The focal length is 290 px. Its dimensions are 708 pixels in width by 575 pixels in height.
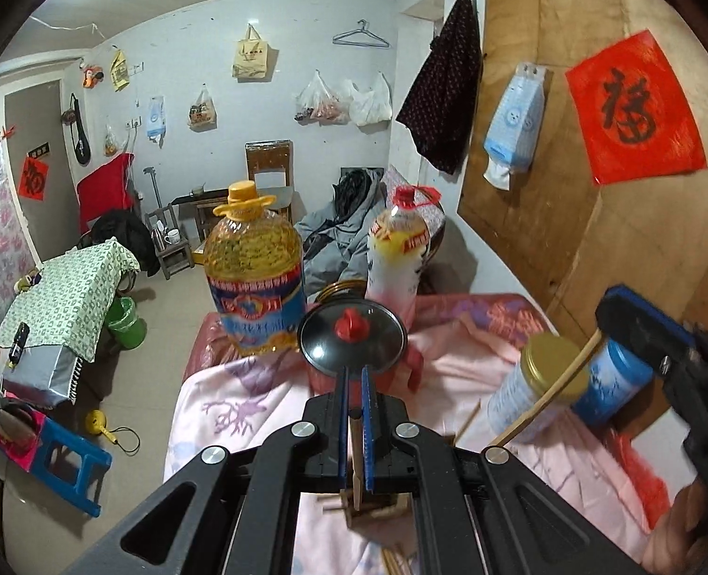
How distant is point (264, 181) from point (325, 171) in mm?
518

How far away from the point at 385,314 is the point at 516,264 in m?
0.600

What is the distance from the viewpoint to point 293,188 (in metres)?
2.334

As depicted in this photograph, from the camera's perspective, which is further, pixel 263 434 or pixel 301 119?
pixel 301 119

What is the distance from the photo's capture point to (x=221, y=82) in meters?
1.618

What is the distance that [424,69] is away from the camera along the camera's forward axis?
2.861 ft

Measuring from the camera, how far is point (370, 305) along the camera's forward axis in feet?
1.618

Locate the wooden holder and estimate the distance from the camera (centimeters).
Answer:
(368, 510), 25.0 centimeters

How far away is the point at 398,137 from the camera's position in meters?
1.945

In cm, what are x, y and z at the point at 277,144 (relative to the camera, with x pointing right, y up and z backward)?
(-60.6, 114.8, -205.0)

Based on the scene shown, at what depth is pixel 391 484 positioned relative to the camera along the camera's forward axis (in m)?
0.062

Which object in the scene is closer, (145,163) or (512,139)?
(512,139)

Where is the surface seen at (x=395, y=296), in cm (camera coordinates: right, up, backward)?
(7.3, -1.6, -49.9)

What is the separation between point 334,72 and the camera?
1738mm

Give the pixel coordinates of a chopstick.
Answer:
(355, 456)

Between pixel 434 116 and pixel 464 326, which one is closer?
pixel 464 326

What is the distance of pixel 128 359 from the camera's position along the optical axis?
1.320m

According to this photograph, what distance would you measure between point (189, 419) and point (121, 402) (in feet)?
4.103

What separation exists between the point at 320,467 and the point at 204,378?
1.633 feet
